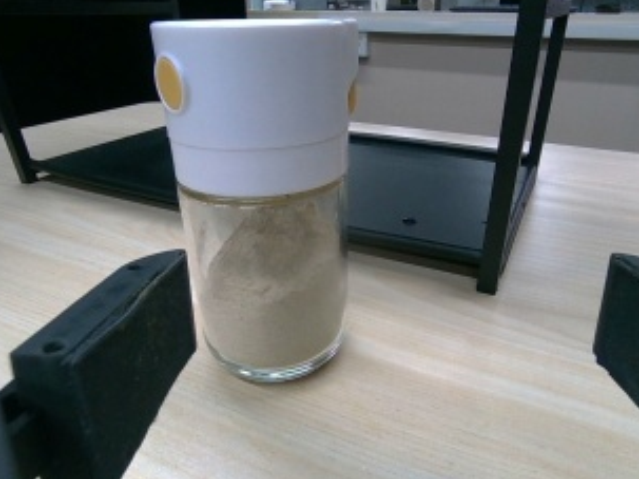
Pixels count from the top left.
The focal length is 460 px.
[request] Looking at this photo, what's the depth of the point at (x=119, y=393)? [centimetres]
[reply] 7.1
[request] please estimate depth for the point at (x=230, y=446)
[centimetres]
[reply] 20.2
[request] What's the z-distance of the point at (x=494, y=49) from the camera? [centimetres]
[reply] 144.9
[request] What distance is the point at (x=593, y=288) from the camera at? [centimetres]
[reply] 30.5
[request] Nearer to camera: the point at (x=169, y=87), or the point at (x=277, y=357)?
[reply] point at (x=169, y=87)
